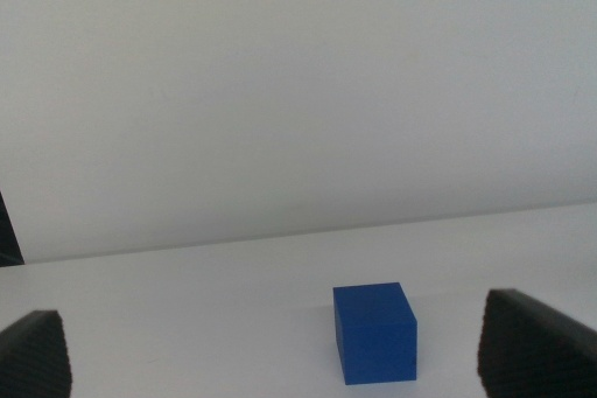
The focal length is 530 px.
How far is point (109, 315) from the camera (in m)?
0.489
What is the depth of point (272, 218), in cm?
64.2
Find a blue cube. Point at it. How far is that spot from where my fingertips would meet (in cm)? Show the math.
Where the fingertips would meet: pixel (274, 339), depth ≈ 11.9 cm
Blue cube: pixel (374, 319), depth ≈ 35.8 cm
Ahead = object depth − fingertip depth = 35.8 − 11.9 = 23.9 cm
Right of the fingertips ≈ 7.6 cm
Down from the fingertips ≈ 4.3 cm
Distance = √(ahead² + right² + down²) = √(23.9² + 7.6² + 4.3²) = 25.4 cm
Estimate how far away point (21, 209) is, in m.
0.627
